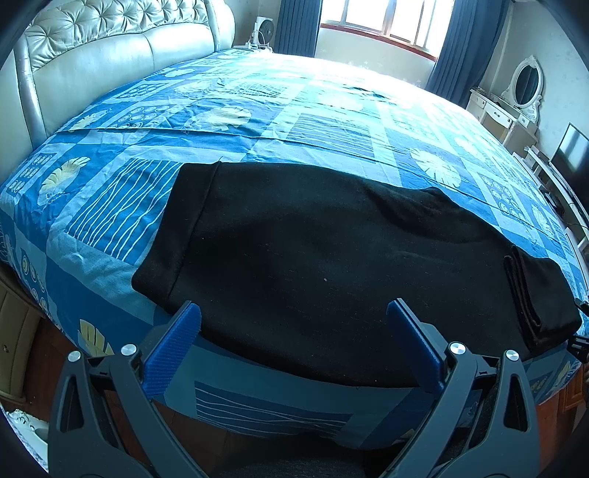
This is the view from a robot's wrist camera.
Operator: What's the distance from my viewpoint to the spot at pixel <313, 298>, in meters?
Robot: around 0.150 meters
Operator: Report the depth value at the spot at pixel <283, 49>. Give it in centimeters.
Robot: around 212.3 centimeters
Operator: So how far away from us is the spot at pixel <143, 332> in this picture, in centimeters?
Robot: around 15.0 centimeters
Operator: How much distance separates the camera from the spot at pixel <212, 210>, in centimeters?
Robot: around 18.2 centimeters
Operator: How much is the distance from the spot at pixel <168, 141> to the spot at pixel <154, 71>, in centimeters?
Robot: around 83.2 centimeters
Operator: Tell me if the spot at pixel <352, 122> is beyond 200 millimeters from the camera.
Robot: yes
